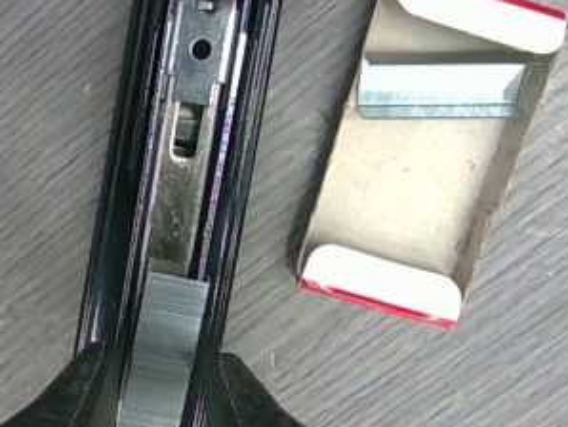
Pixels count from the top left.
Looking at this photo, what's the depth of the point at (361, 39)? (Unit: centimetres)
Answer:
17.6cm
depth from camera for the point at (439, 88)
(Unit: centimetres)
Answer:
17.2cm
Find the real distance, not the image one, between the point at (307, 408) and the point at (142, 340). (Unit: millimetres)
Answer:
59mm
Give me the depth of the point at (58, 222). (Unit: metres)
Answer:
0.174m
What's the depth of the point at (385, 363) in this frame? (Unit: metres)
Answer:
0.190m
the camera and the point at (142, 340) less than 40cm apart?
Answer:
Yes
